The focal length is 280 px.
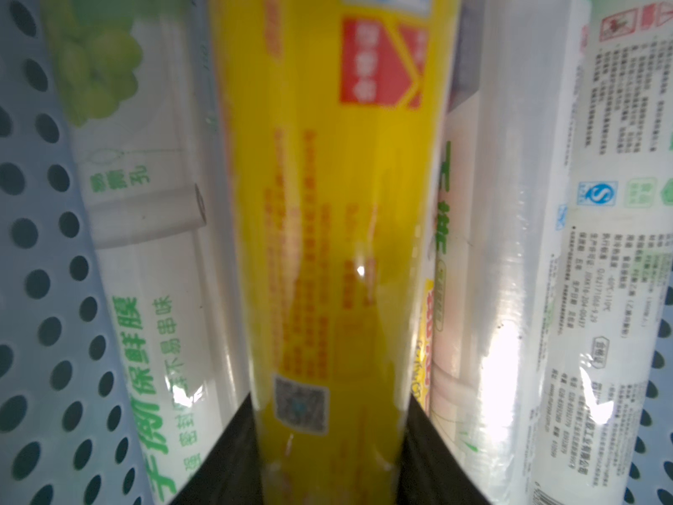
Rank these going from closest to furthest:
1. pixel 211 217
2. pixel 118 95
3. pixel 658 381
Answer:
pixel 118 95, pixel 211 217, pixel 658 381

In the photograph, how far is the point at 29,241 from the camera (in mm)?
83

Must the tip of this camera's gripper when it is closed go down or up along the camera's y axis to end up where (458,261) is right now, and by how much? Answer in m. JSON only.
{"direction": "up", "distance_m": 0.045}

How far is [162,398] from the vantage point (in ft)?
0.321

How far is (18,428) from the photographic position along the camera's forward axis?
8.2 cm

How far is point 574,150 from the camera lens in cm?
10.7

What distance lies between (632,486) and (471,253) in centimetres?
15.2

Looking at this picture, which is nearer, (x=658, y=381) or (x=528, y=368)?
(x=528, y=368)

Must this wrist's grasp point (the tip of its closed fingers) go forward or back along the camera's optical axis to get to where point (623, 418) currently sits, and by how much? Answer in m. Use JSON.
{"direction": "forward", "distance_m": 0.022}

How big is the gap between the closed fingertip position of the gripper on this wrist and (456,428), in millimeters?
62

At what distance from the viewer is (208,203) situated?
9.7cm

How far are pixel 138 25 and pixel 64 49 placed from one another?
21 mm

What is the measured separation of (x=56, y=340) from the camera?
9.2 centimetres

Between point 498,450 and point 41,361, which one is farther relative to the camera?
point 498,450

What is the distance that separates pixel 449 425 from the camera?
0.124 metres

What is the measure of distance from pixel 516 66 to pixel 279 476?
12.3cm

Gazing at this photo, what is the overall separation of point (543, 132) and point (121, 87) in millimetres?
124

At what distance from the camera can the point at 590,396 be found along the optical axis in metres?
0.119

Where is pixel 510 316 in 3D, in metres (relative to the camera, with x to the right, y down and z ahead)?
(0.061, 0.021, 0.100)

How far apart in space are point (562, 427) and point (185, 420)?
0.154m

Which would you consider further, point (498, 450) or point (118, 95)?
point (498, 450)

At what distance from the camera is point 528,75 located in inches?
3.35

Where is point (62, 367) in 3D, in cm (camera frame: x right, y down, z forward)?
(-9.1, 3.6, 9.4)

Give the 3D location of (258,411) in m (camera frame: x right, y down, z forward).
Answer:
(-0.017, 0.033, 0.064)

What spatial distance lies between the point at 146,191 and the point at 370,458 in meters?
0.090

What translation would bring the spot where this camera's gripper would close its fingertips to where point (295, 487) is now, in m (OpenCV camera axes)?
(-0.008, 0.002, -0.032)

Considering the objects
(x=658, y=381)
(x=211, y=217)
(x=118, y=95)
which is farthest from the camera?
(x=658, y=381)
